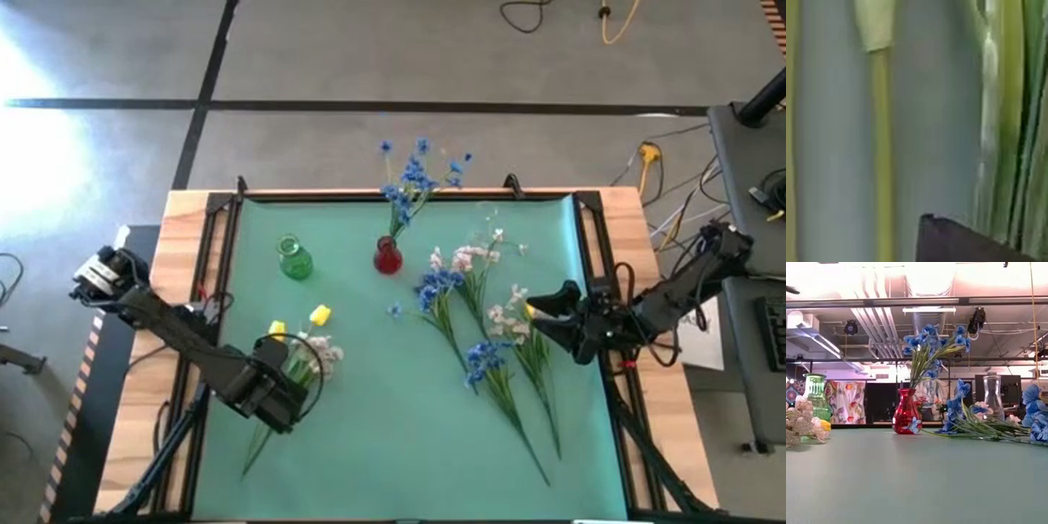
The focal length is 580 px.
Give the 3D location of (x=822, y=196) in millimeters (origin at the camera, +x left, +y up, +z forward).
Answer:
(23, -16, 146)

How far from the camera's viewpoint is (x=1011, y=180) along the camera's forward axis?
138mm

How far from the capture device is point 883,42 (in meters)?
0.137

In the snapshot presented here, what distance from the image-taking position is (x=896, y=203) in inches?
5.82

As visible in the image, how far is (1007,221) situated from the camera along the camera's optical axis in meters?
0.141

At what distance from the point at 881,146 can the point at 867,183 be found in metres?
0.010

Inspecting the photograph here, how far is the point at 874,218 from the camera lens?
14.8 centimetres

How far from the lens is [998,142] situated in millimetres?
137

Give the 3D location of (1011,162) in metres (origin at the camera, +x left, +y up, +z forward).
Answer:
(-0.019, -0.007, 0.138)

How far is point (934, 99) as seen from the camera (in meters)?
0.148

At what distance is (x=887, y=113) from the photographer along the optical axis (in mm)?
143

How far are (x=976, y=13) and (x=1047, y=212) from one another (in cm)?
4.7

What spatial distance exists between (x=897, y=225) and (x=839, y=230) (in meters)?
0.015

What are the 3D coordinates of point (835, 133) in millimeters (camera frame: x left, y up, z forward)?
(20, -1, 144)

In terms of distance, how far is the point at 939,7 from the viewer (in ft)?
0.478
